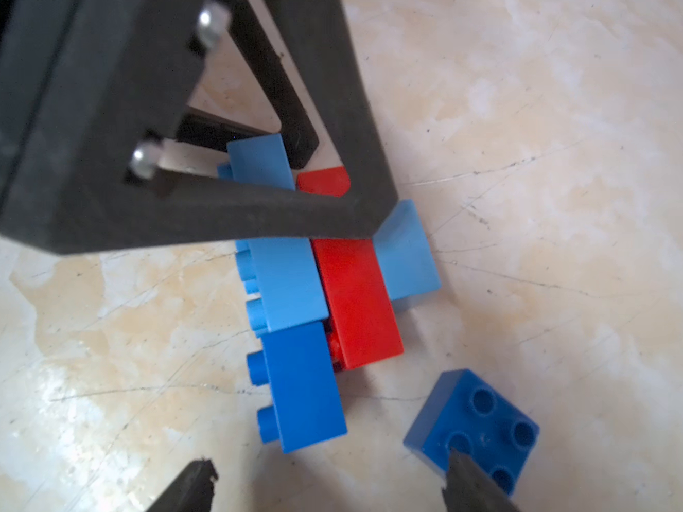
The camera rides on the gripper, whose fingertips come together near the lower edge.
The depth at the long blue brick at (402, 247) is 11.8 cm.
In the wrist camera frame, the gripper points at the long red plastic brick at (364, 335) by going up.
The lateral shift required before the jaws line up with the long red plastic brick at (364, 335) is 1.2 cm to the right.
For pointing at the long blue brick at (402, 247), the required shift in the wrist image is up.
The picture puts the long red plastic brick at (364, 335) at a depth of 10.9 cm.
